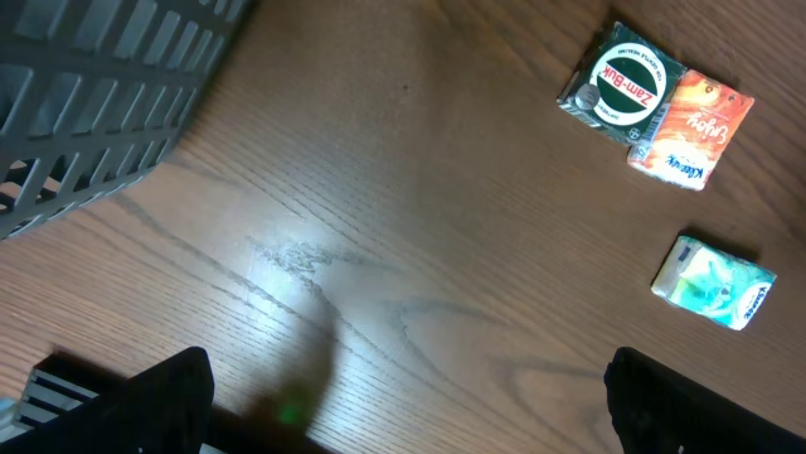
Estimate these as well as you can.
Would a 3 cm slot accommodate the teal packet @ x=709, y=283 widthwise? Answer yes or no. No.
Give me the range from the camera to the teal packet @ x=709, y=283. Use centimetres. 31.8 cm.
